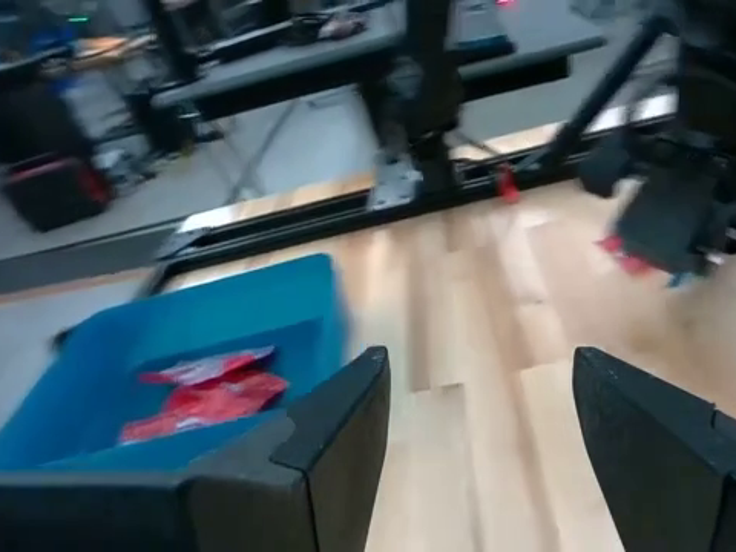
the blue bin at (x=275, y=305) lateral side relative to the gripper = left
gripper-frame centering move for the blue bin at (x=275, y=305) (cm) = left 17.1, then down 13.4
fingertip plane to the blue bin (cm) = 35.2
